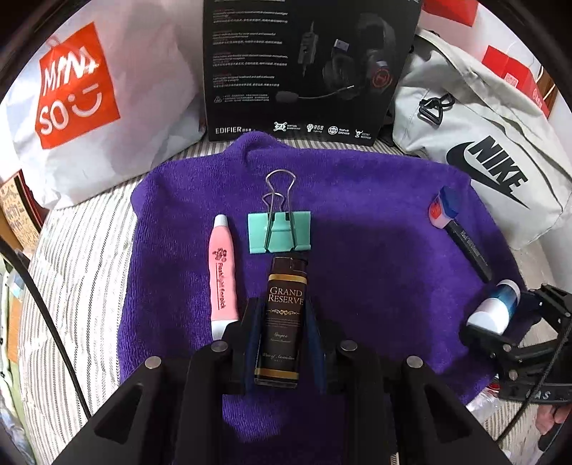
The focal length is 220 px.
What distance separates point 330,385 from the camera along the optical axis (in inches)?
2.45

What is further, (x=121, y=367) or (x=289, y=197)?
(x=289, y=197)

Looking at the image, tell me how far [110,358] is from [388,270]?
8.33 inches

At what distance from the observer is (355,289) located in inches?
5.56

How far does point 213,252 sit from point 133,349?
76mm

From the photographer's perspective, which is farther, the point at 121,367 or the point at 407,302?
the point at 407,302

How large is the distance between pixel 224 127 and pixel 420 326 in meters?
0.260

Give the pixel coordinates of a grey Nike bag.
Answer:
[490,150]

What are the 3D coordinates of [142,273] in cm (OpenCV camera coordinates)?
(-7.7, 1.4, 10.3)

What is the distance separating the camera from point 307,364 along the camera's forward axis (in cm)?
11.3

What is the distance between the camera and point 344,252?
15.5 cm

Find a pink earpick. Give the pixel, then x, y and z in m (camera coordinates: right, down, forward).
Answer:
[223,275], at (-0.035, 0.016, 0.125)

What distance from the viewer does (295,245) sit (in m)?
0.147

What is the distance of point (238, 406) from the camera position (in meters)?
0.096

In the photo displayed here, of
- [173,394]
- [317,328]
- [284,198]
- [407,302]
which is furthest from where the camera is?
[284,198]

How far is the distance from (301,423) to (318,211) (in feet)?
0.492

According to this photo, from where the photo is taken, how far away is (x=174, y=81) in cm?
13.3

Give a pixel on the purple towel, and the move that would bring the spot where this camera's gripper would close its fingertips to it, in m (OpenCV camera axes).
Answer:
(375, 222), offset (0.079, -0.057, 0.043)

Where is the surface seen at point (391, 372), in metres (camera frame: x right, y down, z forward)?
(0.039, 0.045, 0.063)

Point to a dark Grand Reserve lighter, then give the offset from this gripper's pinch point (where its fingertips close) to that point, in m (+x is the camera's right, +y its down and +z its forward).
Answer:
(284, 315), offset (0.001, 0.002, -0.014)

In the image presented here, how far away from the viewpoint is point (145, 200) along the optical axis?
125 mm

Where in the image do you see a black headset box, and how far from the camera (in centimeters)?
(307, 68), 15.9 centimeters

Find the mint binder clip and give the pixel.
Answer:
(280, 231)
